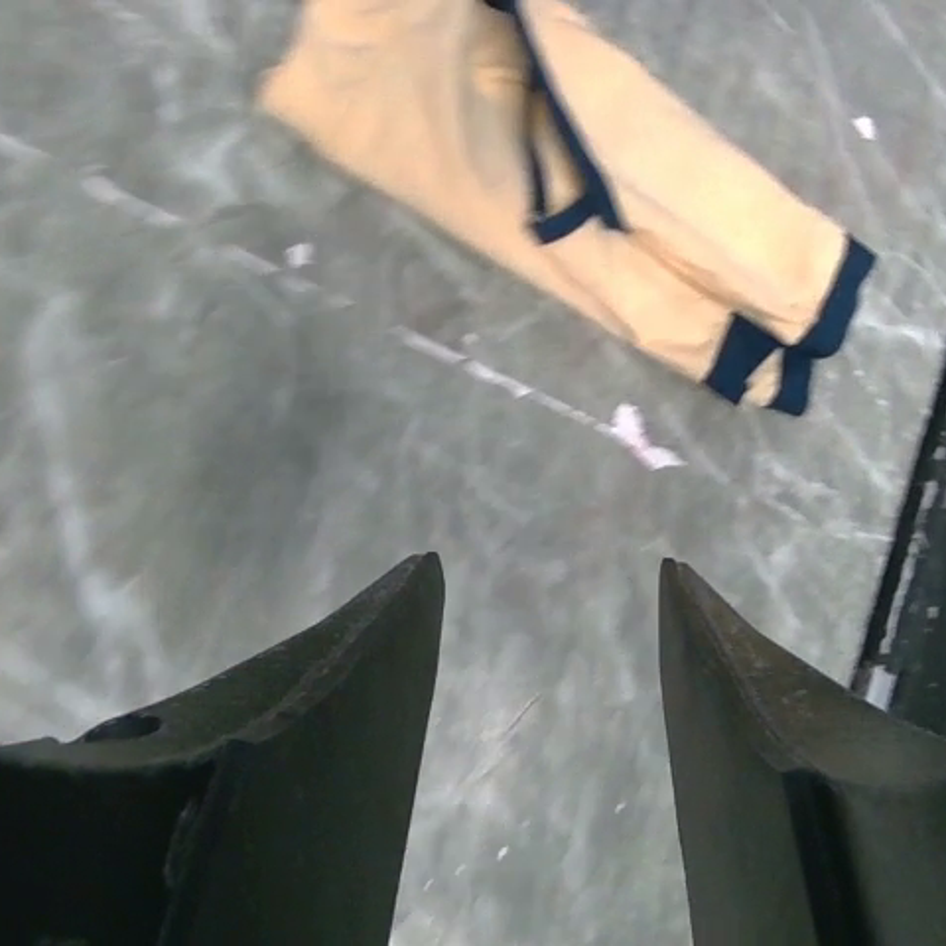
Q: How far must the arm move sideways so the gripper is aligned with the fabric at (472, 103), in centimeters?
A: 3.3 cm left
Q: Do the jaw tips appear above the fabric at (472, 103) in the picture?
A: no
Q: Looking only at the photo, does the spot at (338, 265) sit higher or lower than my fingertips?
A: higher
